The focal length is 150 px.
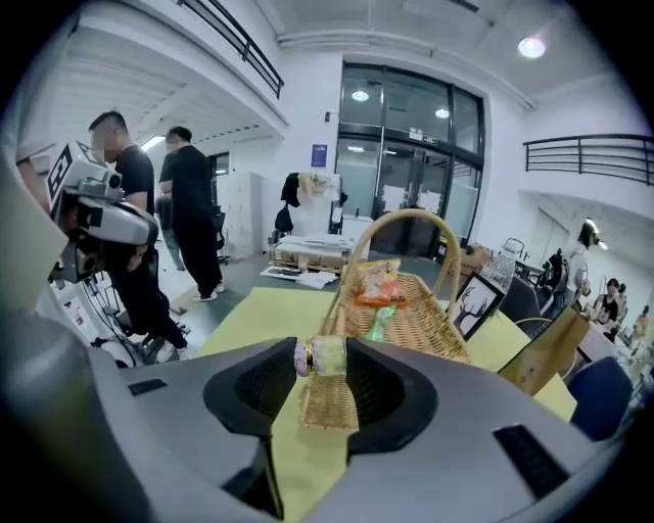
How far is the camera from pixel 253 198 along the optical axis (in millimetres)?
2817

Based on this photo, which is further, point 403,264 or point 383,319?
point 403,264

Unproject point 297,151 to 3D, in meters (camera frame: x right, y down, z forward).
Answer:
(-0.522, -2.196, 2.670)

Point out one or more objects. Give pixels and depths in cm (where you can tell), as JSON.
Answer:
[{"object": "green packet", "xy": [380, 325], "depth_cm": 18.3}, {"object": "yellow table", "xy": [255, 317], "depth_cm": 44.7}, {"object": "orange packet", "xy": [380, 286], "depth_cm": 24.9}, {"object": "basket", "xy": [419, 325], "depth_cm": 20.7}, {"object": "small jar", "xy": [321, 353]}]

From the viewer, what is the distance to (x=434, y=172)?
8.697 ft

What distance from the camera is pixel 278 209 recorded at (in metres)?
3.17

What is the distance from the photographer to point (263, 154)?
2749 mm

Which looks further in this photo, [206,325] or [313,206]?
[313,206]

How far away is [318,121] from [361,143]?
97.2 cm

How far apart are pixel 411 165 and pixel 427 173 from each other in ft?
1.32

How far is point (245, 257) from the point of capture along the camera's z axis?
296.1 centimetres

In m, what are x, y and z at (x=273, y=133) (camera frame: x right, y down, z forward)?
(-0.974, -2.475, 2.383)

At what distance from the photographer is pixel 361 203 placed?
3.16 metres

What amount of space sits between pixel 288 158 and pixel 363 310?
340.1 centimetres

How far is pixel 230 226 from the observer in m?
2.97

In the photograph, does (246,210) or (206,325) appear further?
(246,210)

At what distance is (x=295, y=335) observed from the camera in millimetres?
398

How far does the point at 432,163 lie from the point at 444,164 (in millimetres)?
290
